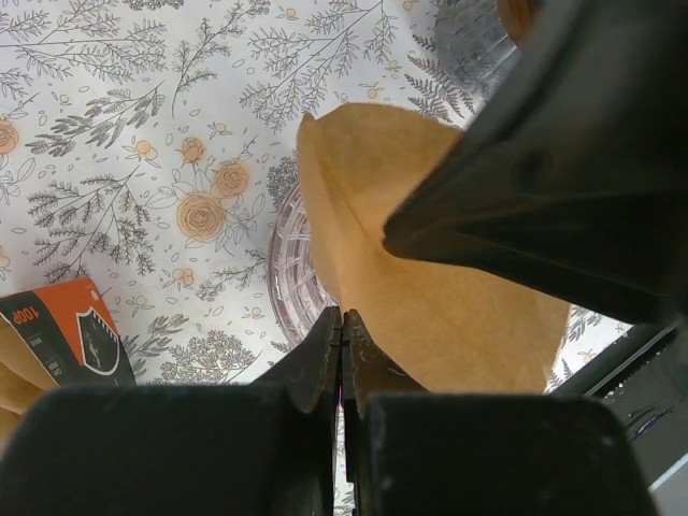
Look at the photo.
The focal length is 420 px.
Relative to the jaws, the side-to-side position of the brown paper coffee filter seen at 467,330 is 4.7cm right.
